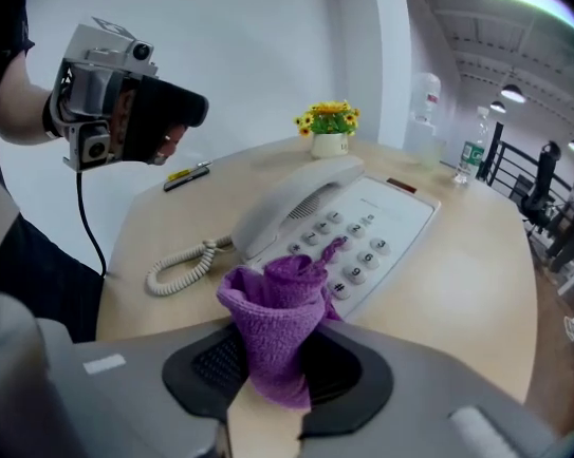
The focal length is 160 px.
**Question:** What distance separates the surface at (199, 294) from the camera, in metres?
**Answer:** Estimated at 0.165 metres.

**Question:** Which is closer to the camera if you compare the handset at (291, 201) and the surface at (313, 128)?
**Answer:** The handset at (291, 201) is closest.

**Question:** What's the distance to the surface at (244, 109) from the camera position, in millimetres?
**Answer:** It's 627 millimetres away.

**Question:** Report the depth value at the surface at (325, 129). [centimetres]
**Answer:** Around 43.3 centimetres.

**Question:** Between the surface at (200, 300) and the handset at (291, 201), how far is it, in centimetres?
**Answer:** Just about 15.3 centimetres.

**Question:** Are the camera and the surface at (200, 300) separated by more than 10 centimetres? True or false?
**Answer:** True

